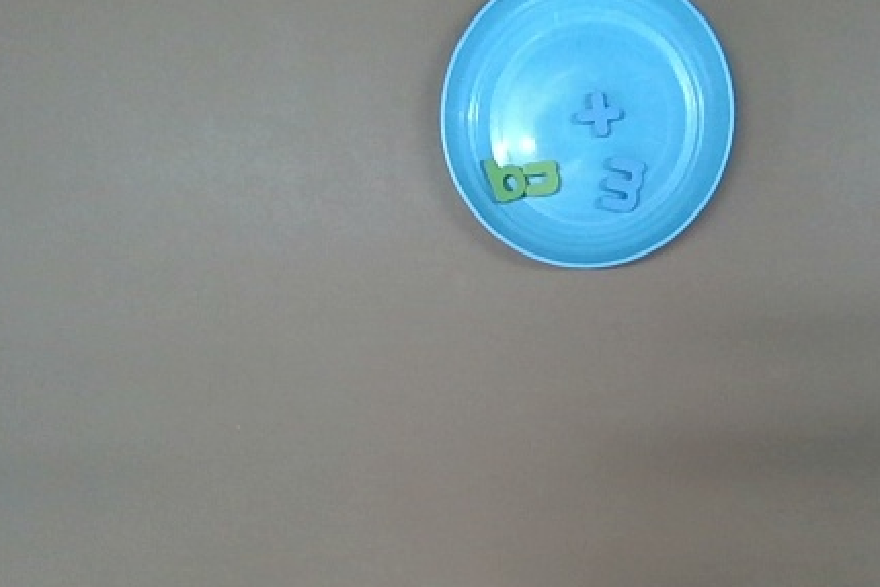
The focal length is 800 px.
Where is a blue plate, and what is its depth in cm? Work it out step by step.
Location: (587, 107)
Endpoints: (442, 113), (733, 113)
Apparent size = 733 - 442 = 291 px
Real size ≈ 19.8 cm
Depth = focal length * real size / apparent size = 800 * 19.8 / 291 = 54.4 cm
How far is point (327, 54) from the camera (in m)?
0.556
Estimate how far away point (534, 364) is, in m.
0.596
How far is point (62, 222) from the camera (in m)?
0.586
